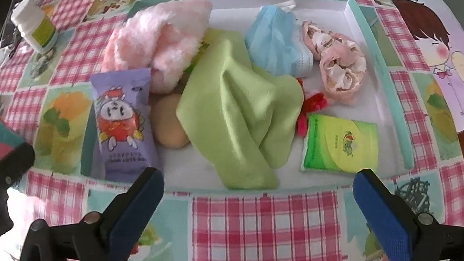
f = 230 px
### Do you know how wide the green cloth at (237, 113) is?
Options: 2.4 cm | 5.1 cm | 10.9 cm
10.9 cm

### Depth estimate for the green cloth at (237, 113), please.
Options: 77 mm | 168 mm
168 mm

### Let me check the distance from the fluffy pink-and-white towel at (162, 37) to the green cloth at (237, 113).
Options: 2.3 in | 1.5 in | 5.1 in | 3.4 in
3.4 in

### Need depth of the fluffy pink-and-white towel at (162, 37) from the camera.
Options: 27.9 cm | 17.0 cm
17.0 cm

